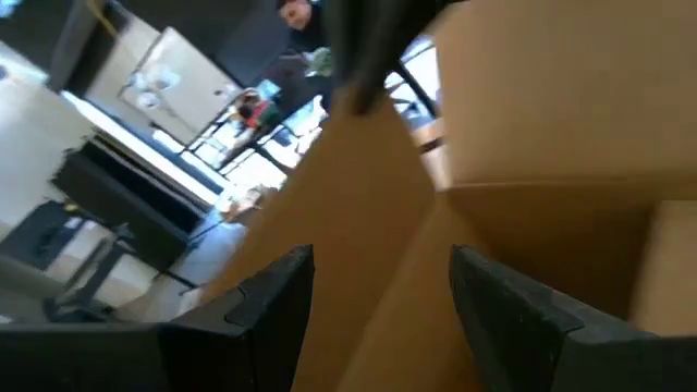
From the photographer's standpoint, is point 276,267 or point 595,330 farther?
point 276,267

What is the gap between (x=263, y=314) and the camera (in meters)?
0.063

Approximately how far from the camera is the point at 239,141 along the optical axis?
2476 mm

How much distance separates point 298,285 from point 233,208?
3140 millimetres

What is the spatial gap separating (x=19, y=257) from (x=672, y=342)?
321.7 centimetres

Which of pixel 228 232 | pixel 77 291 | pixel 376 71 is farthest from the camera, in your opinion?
pixel 228 232

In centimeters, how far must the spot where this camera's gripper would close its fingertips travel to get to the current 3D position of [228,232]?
395.3

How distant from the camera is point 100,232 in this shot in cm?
269.4

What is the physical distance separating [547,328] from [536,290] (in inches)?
0.53

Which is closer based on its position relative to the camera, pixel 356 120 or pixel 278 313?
pixel 278 313

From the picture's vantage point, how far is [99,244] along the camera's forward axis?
267.9 centimetres

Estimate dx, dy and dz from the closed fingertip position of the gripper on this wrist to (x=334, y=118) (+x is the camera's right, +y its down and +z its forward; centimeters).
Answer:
(-1.8, -5.8, 5.8)

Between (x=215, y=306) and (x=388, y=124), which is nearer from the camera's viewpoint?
(x=215, y=306)

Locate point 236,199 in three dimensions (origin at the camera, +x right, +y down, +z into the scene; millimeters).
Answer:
(-1021, 6, 3132)

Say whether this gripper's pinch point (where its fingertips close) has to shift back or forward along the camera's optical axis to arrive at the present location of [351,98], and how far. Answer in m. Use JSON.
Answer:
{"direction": "forward", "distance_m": 0.062}

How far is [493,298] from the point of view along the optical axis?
0.079 meters

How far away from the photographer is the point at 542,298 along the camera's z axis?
69mm

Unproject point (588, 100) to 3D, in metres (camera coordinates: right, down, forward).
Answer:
(0.123, -0.051, 0.182)

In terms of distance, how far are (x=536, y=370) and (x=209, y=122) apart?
3.885 metres

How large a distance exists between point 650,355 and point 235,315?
6.0 centimetres

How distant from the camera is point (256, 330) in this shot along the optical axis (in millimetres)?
59

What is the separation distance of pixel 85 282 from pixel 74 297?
0.387 feet

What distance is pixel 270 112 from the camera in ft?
7.984

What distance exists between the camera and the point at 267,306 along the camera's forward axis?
0.065 metres

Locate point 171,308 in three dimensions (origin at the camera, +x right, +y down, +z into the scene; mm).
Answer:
(-1730, 1052, 3360)

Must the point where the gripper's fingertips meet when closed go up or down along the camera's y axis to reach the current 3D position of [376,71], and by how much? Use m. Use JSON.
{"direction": "up", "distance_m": 0.078}

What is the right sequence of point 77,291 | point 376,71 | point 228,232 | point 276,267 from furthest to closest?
point 228,232 → point 77,291 → point 376,71 → point 276,267
